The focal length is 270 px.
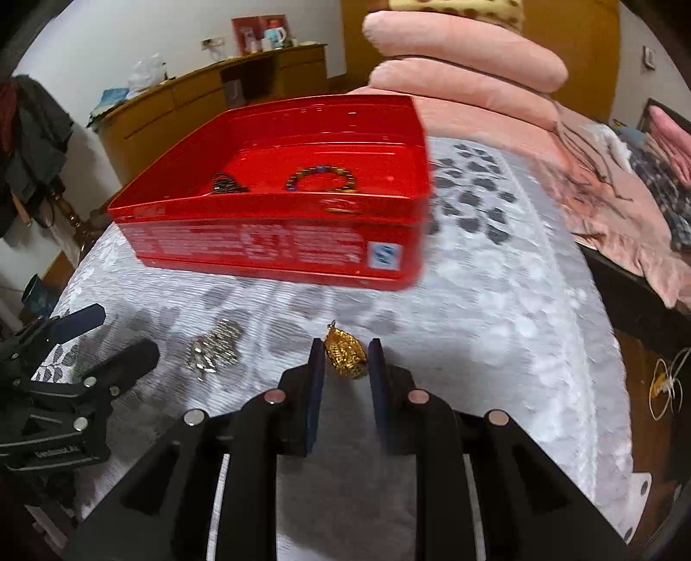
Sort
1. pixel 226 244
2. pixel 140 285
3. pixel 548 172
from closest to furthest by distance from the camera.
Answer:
pixel 226 244 → pixel 140 285 → pixel 548 172

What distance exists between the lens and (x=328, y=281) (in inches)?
6.43

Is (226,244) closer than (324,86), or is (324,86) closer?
(226,244)

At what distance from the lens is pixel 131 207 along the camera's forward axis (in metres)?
0.135

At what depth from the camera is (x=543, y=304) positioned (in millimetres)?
144

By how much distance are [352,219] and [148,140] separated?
1596mm

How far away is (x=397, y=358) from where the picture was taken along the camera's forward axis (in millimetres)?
134

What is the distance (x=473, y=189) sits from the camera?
0.226 meters

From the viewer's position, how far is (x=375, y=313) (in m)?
0.152

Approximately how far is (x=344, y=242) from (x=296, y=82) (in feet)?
7.997

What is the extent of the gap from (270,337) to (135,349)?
0.078 meters

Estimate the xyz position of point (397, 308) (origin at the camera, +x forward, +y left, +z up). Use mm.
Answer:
(153, -29, -15)

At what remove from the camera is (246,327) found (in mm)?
151

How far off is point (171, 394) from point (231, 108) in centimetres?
197.6

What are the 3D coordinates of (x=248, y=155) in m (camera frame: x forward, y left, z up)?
(0.313, 0.133, 0.173)

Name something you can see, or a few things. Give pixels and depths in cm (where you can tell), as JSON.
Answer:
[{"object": "multicoloured bead bracelet", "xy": [321, 179]}, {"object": "red tin", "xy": [276, 248], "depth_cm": 14.7}, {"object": "gold pendant", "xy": [345, 355], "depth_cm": 12.2}, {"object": "white leaf-patterned bedspread", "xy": [496, 311], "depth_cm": 14.5}]

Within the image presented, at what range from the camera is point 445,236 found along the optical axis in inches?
7.38

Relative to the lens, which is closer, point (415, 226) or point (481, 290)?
point (415, 226)
